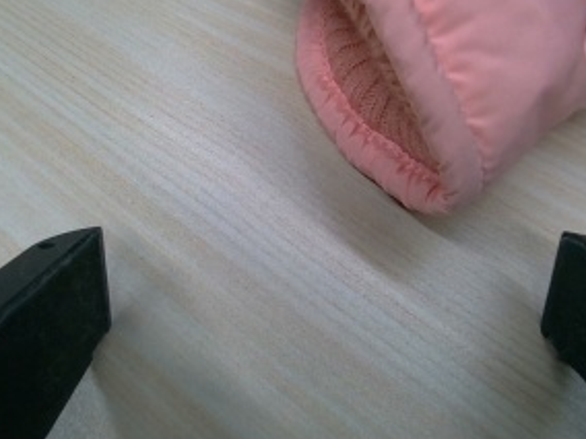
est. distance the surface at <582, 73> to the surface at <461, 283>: 4.9 cm
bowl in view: no
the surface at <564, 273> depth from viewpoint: 8.5 cm
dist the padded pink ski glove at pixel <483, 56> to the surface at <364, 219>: 4.4 cm
